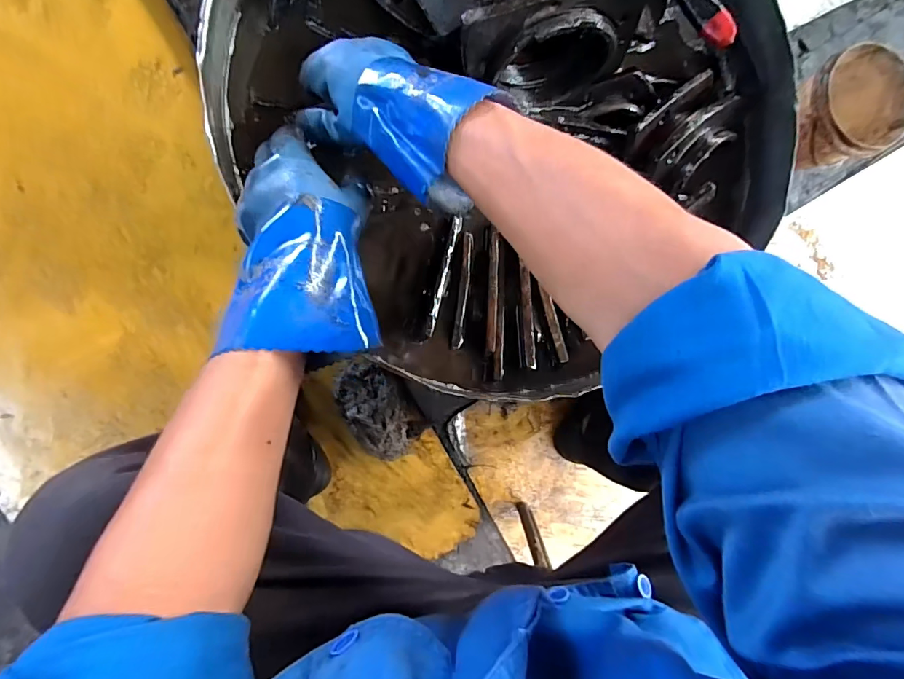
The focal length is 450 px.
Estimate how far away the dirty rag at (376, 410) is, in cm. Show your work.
Opposite edges: (352, 360), (393, 460)
Actual size ≈ 19.3 cm
Apparent size = √((393 − 352)² + (460 − 360)²) = 108 px
Depth = focal length × actual size / apparent size = 450 × 19.3 / 108 = 80.4 cm
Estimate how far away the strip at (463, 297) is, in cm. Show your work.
Opposite edges: (470, 232), (456, 349)
Actual size ≈ 12.5 cm
Apparent size = √((470 − 456)² + (349 − 232)²) = 118 px
Depth = focal length × actual size / apparent size = 450 × 12.5 / 118 = 47.7 cm
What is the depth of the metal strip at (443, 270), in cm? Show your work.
Opposite edges: (457, 216), (428, 338)
Actual size ≈ 12.9 cm
Apparent size = √((457 − 428)² + (338 − 216)²) = 125 px
Depth = focal length × actual size / apparent size = 450 × 12.9 / 125 = 46.4 cm
